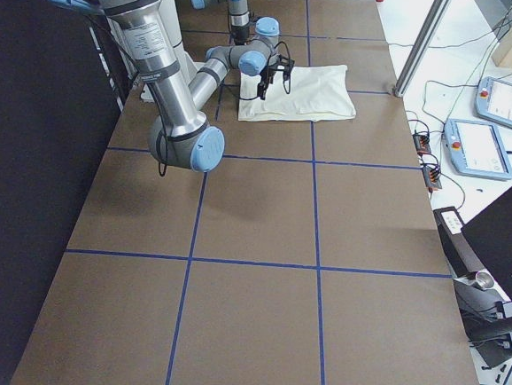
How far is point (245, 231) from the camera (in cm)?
107.0
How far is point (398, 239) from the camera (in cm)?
105.8
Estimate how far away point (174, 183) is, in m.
1.178
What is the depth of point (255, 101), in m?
1.391
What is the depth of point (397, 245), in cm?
104.8
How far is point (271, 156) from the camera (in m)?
1.248
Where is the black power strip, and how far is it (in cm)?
(431, 173), 128.3 cm
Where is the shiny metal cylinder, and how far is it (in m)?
(483, 279), 1.060 m
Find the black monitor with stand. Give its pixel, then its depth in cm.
(503, 235), 87.3 cm
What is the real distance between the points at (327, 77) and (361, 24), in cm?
54.3
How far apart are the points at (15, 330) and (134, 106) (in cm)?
87.7
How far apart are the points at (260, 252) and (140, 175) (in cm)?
52.5
